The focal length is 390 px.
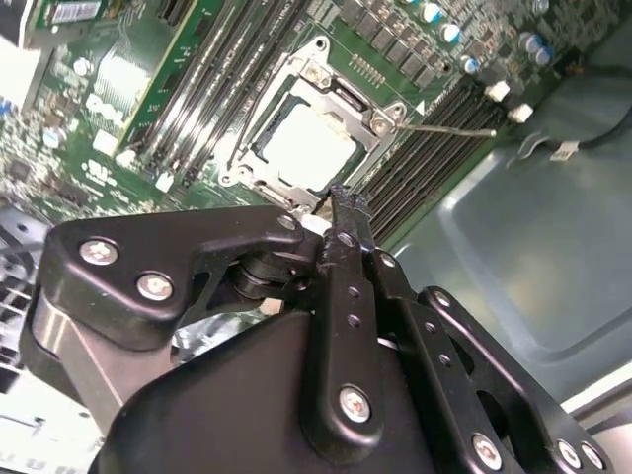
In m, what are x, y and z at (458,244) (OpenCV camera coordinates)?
(0.083, 0.005, 0.225)

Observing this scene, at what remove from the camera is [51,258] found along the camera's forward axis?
0.065 metres

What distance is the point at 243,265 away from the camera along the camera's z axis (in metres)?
0.106

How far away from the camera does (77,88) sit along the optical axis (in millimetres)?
207

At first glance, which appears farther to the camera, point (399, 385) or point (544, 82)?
point (544, 82)

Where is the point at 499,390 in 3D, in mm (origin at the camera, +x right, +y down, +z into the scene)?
(46, 38, 96)

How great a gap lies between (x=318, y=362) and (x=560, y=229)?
0.515 ft

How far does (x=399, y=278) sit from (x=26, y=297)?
0.278 metres

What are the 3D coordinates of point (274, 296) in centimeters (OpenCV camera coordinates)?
(-1.1, 1.7, 11.0)

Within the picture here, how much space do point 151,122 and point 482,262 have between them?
18.9cm

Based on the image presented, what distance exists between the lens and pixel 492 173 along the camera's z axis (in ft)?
0.774

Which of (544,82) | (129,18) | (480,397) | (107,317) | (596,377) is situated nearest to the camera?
(107,317)

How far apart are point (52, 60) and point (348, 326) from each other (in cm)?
21.4

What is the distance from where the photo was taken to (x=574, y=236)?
169 mm

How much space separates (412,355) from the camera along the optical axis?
0.280ft

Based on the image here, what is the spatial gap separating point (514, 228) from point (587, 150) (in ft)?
0.159

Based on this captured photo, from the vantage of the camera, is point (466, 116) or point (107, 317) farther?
point (466, 116)

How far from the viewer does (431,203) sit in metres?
0.254

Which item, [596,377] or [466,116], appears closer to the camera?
[596,377]

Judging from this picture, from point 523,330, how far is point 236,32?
19.3 cm

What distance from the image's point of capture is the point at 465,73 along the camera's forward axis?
0.692ft

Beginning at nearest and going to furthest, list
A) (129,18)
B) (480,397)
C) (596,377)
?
(480,397) < (596,377) < (129,18)

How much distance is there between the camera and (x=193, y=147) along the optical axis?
0.225 meters
